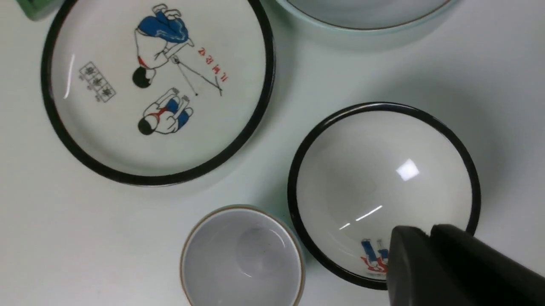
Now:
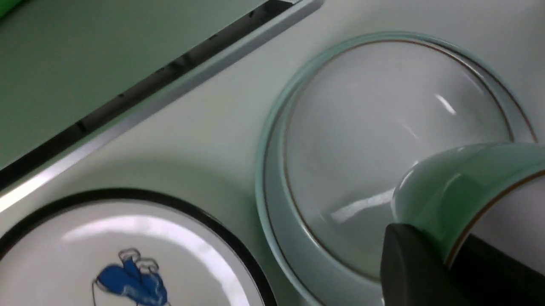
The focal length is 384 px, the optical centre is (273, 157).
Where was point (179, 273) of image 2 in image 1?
[195, 17]
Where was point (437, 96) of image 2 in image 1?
out of view
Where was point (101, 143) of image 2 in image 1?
out of view
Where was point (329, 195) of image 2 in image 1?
out of view
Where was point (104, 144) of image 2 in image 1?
out of view
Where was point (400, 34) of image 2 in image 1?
out of view
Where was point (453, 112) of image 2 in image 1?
out of view
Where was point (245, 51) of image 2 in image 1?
out of view
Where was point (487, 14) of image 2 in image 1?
out of view
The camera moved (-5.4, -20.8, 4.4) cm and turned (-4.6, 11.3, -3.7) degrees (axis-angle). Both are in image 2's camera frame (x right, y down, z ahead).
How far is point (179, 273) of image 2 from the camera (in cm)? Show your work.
Match in image 1: (195, 17)
Lens distortion: small
Corrected for the turn = (195, 17) rotated by (4.6, -11.3, 3.7) degrees = (119, -37)
Shift in y = -37 − 273 = -310 px
Pixels from centre = -37 − 157 = -194 px
Depth = (focal length × move down − pixels from centre × move ahead) / shift = (384 × (-20.8) − (-194) × 4.4) / (-310) = (-7987.2 − (-853.6)) / (-310) = -7133.6 / (-310) = 23.0 cm
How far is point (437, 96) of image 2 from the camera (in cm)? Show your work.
Match in image 1: out of view, so can't triangulate
Estimated depth ≈ 25.1 cm
